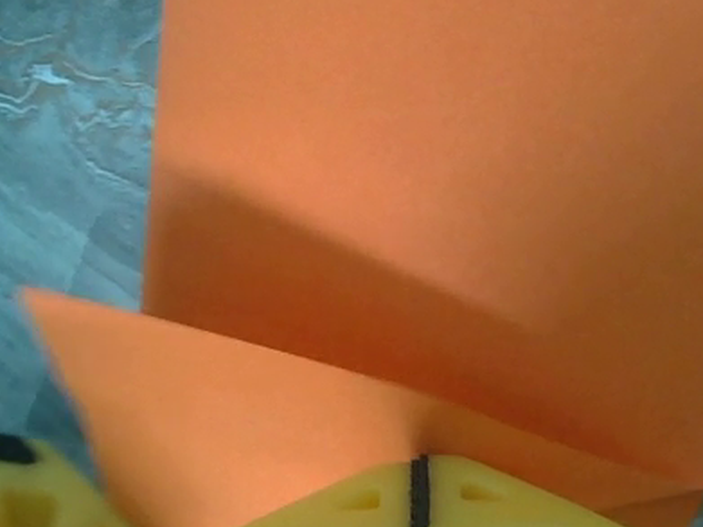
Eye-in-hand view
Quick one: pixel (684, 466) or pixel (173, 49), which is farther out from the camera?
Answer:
pixel (173, 49)
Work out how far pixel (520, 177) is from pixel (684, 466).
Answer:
around 3.9 cm
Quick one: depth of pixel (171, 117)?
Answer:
around 11.8 cm
